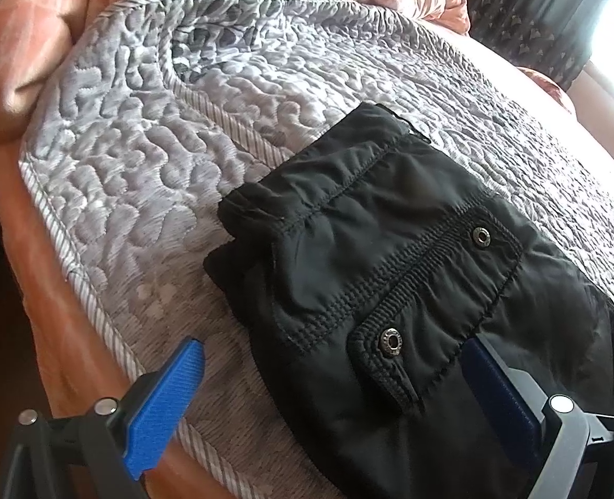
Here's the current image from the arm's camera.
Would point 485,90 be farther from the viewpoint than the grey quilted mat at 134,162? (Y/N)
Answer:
Y
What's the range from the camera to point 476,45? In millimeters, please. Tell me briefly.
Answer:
Looking through the camera, point 476,45 is about 945 millimeters away.
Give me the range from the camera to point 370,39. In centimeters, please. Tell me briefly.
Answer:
Point 370,39 is at a depth of 43.0 centimeters.
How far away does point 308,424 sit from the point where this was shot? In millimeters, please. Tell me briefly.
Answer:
From the lens, point 308,424 is about 112 millimeters away.
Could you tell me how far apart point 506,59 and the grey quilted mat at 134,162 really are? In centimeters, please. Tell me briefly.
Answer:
Between point 506,59 and the grey quilted mat at 134,162, the distance is 327.9 centimeters.
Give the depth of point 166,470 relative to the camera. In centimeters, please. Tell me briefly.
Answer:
The camera is separated from point 166,470 by 10.8 centimeters.
